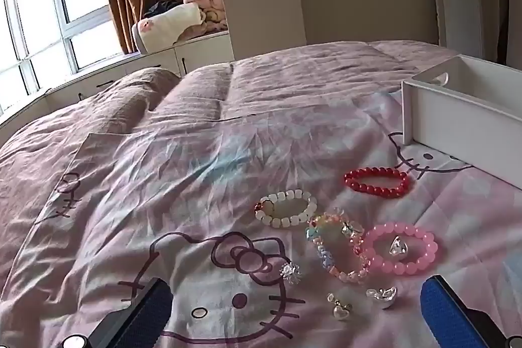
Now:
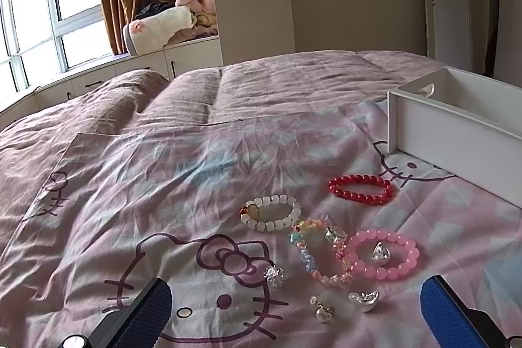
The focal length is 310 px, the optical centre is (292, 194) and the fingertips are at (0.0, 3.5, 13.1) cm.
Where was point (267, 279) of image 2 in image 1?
[283, 277]
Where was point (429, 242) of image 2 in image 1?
[448, 235]
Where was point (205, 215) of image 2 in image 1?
[219, 212]
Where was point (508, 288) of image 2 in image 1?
out of view
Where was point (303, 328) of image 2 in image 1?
[320, 326]
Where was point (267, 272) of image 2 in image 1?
[283, 269]
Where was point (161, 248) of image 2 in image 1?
[175, 247]
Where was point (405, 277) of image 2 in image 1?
[423, 272]
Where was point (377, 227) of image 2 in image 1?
[394, 220]
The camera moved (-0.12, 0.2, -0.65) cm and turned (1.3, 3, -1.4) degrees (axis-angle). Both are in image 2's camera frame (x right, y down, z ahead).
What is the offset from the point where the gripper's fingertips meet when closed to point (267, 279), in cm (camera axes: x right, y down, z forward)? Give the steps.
In image 1: (283, 277)
Lens distortion: small
Without the rotation = (283, 277) rotated by (-1.3, -3, 1.4) degrees = (264, 284)
Parallax in y = 284 - 279 = 5 px, too small to triangulate
Depth: about 27.9 cm
Right of the camera: about -2.4 cm
Down from the camera: about 7.9 cm
Offset = (right, down, depth) - fingertips = (-2.4, 7.9, 27.9) - (0.0, 3.5, 13.1) = (-2.4, 4.4, 14.8) cm
Is that point where the fingertips would close? no
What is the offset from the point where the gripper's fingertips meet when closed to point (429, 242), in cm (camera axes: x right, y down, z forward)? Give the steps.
In image 1: (448, 235)
Lens distortion: too large to triangulate
Depth: about 31.0 cm
Right of the camera: about 14.9 cm
Down from the camera: about 5.3 cm
Offset = (right, down, depth) - fingertips = (14.9, 5.3, 31.0) - (0.0, 3.5, 13.1) = (14.9, 1.8, 17.9) cm
Is that point where the fingertips would close? no
